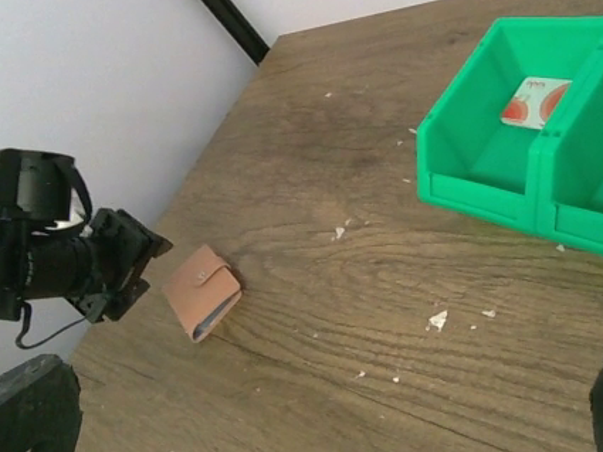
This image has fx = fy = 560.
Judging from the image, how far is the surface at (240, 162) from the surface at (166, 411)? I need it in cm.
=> about 34.8 centimetres
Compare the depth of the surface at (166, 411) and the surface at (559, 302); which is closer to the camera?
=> the surface at (559, 302)
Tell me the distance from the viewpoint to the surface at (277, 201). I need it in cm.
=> about 67.5 centimetres
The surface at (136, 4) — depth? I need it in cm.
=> about 83.4 centimetres
